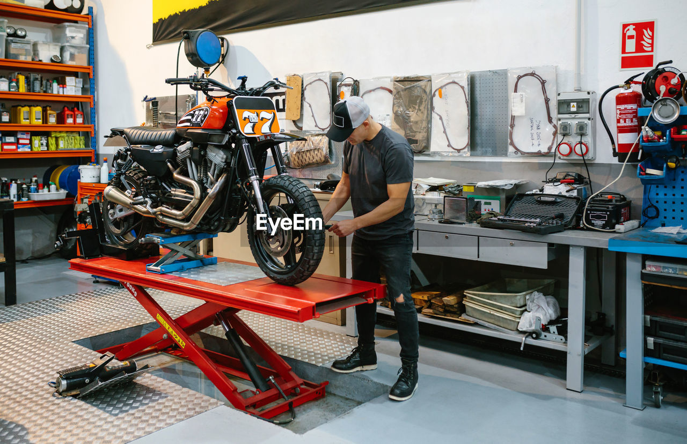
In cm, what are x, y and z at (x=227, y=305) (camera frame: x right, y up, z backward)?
(-53, -38, -259)

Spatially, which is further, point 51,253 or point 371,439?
point 51,253

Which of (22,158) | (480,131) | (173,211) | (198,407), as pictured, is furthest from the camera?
(22,158)

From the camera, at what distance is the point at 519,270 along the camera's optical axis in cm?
386

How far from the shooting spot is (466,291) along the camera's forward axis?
3.63 metres

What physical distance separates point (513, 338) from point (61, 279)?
455 centimetres

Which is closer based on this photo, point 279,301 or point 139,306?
point 279,301

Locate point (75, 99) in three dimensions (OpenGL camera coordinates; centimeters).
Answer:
(-316, 145, -674)

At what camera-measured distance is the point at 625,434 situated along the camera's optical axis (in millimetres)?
2623

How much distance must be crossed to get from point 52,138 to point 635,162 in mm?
6112

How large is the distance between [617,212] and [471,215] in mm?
842

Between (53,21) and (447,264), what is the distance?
5.64 meters

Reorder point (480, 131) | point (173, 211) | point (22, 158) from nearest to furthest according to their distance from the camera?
1. point (173, 211)
2. point (480, 131)
3. point (22, 158)

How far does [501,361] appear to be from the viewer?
11.8 feet

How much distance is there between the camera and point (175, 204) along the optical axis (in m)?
3.20

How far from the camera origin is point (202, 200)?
117 inches

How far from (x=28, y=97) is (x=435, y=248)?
16.8ft

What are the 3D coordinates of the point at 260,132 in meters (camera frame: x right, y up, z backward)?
(-0.41, 0.45, -2.84)

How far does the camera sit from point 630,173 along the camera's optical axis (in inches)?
134

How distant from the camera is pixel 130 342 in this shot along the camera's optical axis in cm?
349

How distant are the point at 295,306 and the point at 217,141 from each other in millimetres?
1061

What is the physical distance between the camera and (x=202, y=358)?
114 inches

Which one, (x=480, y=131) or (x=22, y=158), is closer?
(x=480, y=131)
